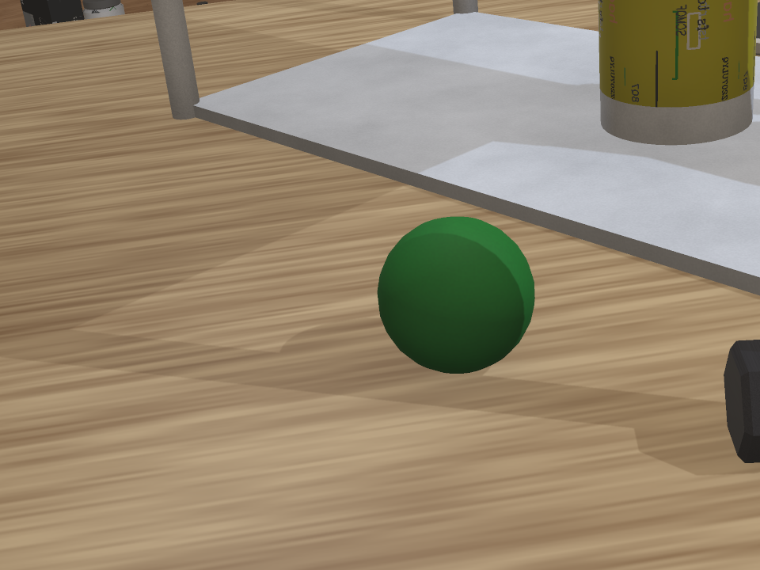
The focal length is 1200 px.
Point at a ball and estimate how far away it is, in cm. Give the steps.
Pixel: (456, 294)
Edge pixels: (405, 354), (507, 235)
Size in the image = √((507 - 405)² + (354 - 235)²) = 157 px
Physical size ≈ 4.1 cm
Distance = focal length · physical size / size in the image = 1200 · 4.1 / 157 = 31.3 cm
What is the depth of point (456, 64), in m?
0.58
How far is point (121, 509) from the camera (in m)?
0.29
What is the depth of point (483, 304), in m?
0.31
